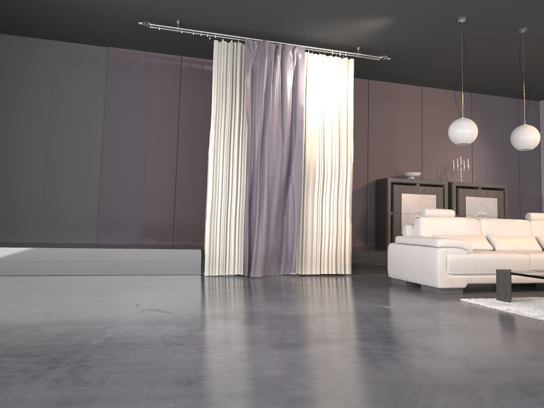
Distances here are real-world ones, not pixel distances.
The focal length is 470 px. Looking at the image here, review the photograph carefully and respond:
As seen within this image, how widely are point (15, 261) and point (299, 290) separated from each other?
10.1 ft

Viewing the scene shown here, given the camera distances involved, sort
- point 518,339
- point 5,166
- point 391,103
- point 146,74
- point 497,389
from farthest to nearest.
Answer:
point 391,103
point 146,74
point 5,166
point 518,339
point 497,389

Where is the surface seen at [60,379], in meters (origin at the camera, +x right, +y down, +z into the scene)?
(-0.83, 0.78, 1.84)

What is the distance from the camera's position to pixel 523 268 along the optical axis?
4776 millimetres

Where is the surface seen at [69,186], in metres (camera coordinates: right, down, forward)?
(-2.68, 0.07, 6.23)

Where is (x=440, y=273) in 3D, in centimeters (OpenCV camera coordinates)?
(161, 89, 451)

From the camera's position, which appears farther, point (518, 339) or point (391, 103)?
point (391, 103)

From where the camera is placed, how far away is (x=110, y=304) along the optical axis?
11.5 feet

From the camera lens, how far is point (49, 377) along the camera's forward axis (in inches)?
73.0

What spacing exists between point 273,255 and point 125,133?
2.68 metres

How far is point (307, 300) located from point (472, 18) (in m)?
3.72

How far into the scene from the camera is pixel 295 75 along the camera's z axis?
590 centimetres

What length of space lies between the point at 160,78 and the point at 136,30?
2.95ft

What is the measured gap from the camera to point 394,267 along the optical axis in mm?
5209

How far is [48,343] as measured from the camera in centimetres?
236

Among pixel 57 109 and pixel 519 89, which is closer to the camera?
pixel 57 109

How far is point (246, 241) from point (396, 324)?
2.74 m

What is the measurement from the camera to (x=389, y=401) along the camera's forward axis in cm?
171

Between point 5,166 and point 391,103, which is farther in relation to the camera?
point 391,103

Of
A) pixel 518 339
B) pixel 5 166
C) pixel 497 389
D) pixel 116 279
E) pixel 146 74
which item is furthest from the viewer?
pixel 146 74

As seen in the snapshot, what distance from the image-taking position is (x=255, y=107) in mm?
5674

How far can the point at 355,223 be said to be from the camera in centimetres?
737

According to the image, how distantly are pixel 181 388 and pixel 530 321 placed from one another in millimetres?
2648
